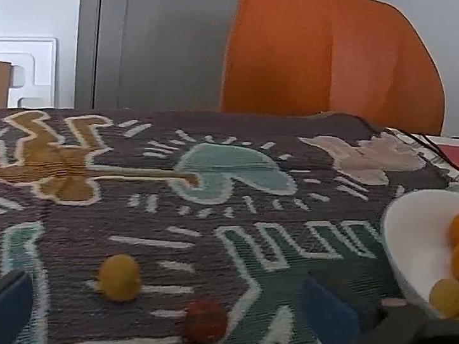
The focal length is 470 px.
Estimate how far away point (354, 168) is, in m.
0.453
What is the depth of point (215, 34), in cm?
173.6
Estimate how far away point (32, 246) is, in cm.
29.6
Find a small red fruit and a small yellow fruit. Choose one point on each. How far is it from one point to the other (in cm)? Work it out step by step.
Small red fruit: at (205, 320), depth ≈ 24.0 cm
Small yellow fruit: at (118, 277), depth ≈ 25.9 cm
Offset in the image plane ≈ 5.1 cm
Depth offset = 25.9 − 24.0 = 1.9 cm
Total distance = √(offset in the image plane² + depth offset²) = √(5.1² + 1.9²) = 5.4 cm
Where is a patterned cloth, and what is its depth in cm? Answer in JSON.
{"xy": [47, 210], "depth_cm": 33.2}
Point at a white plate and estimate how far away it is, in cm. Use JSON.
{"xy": [410, 249], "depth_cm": 30.6}
